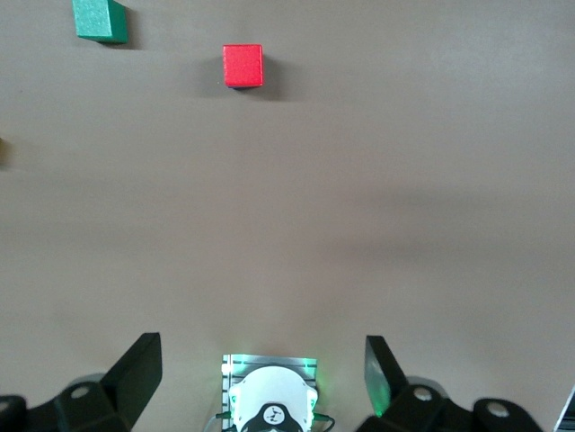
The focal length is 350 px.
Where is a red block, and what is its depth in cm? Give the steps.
Pixel: (243, 65)
Endpoints: (243, 44), (243, 88)
Span in the image = 88 − 44 = 44 px
Actual span ≈ 5.5 cm
Distance = focal length × actual span ÷ span in the image = 350 × 5.5 ÷ 44 = 43.8 cm
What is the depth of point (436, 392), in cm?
10.5
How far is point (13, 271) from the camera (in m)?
0.631
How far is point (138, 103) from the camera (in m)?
0.541
